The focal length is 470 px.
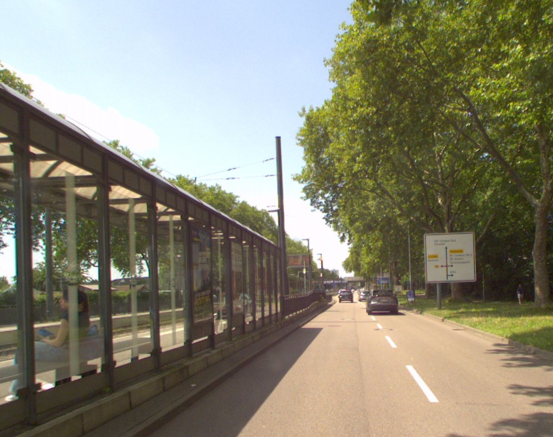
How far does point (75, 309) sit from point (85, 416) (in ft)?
3.81

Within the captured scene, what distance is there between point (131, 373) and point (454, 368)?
572cm

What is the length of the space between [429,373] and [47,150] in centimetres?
668

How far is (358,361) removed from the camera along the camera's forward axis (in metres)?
9.64

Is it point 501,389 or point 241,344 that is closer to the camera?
point 501,389

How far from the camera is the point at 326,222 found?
3944cm

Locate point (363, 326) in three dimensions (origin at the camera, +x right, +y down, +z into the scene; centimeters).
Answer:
(373, 447, 1918)

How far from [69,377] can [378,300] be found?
23579 mm

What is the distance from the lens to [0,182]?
6351 mm

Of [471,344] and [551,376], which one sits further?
[471,344]

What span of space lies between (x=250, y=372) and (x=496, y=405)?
4.38 metres

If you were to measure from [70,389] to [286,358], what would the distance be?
19.4ft

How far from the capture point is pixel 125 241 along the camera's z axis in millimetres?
51671

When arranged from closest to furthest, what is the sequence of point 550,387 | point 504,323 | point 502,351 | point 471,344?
point 550,387
point 502,351
point 471,344
point 504,323

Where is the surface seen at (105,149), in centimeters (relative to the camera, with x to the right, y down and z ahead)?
(-195, -76, 599)

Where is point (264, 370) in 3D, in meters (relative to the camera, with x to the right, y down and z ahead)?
(-0.21, 2.86, 8.77)

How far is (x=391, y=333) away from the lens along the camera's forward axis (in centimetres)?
1554

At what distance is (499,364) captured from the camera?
8710mm

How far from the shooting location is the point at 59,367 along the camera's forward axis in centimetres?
485

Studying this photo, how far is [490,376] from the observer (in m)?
7.53

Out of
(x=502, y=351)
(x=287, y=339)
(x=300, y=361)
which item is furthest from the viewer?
(x=287, y=339)

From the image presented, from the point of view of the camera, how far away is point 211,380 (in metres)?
7.28

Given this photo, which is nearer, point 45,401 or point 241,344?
point 45,401
